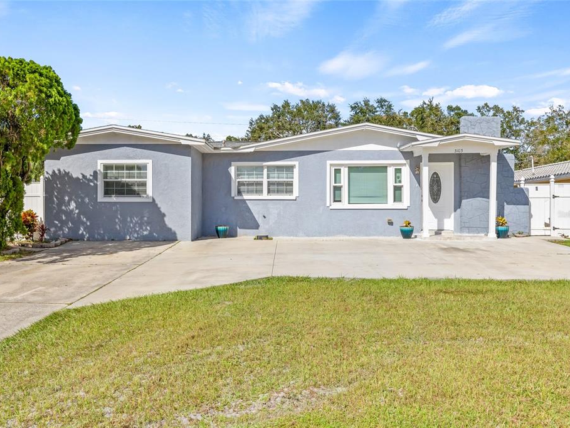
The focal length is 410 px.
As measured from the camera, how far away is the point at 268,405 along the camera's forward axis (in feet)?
9.31

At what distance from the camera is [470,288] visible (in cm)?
615

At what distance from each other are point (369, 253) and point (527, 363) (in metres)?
6.45

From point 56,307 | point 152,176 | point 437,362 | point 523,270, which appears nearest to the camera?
point 437,362

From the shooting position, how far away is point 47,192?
492 inches

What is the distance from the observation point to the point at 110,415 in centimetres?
269

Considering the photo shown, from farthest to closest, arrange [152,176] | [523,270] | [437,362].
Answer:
[152,176], [523,270], [437,362]

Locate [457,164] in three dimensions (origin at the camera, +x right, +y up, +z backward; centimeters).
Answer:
(572, 166, -1375)

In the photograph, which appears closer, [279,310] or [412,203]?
[279,310]

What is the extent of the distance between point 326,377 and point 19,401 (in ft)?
7.35

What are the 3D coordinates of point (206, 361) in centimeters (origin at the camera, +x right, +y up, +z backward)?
(-68, -128, -351)

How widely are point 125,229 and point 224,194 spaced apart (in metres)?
3.32

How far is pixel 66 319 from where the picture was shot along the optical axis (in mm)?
4725

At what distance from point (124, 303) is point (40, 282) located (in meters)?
2.48

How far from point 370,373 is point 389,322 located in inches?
53.6

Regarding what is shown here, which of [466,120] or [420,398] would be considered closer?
[420,398]

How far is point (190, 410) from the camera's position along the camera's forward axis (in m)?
2.76

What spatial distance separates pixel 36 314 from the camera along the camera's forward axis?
495 centimetres

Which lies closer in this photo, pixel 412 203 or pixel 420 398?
pixel 420 398

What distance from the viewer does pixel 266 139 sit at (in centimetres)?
4109

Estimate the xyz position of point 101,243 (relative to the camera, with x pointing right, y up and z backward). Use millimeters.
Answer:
(-5383, -872, -11795)

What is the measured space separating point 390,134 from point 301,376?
11.4 metres

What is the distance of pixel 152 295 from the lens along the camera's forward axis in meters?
5.78
